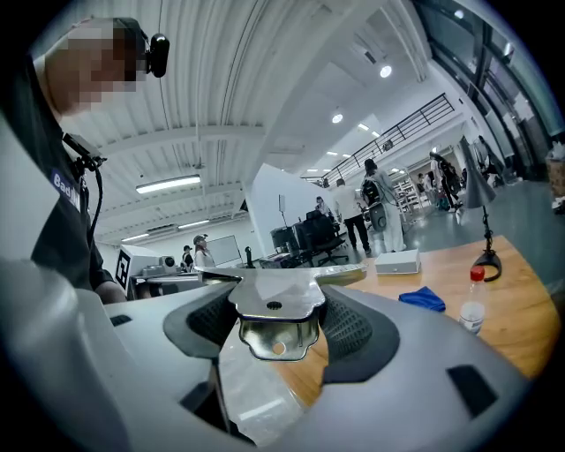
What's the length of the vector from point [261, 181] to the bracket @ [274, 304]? 3.78 m
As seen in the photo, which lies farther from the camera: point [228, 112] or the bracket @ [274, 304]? point [228, 112]
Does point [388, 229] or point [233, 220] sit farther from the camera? point [233, 220]
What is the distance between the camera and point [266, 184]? 3.65 m
